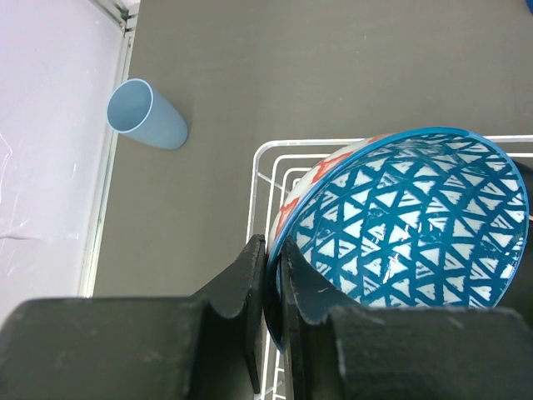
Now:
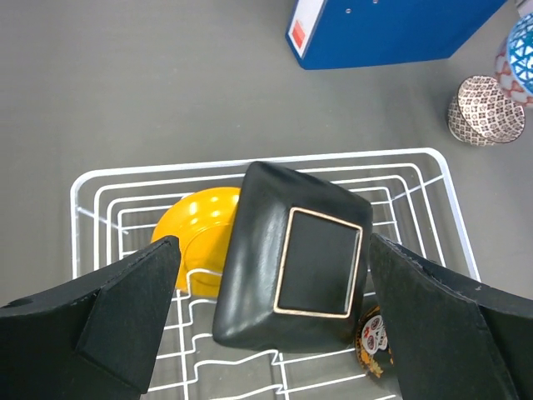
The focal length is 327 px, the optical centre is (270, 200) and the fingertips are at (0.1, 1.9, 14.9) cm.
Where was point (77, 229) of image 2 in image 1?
[254, 191]
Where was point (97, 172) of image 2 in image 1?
[273, 143]
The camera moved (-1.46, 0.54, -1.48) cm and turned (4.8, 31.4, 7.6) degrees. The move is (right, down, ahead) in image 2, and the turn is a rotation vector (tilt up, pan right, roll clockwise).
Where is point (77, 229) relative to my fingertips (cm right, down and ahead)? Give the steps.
In image 1: (254, 191)
Lens distortion: small, but there's too little parallax to triangulate reliably
Depth ~ 30.0 cm
Right of the camera ~ -18.0 cm
Down from the camera ~ 2.7 cm
Offset = (right, down, depth) - fingertips = (-18.0, 2.7, 30.0) - (0.1, 1.9, 14.9) = (-18.1, 0.8, 15.1) cm
Is that point where the fingertips would close? no
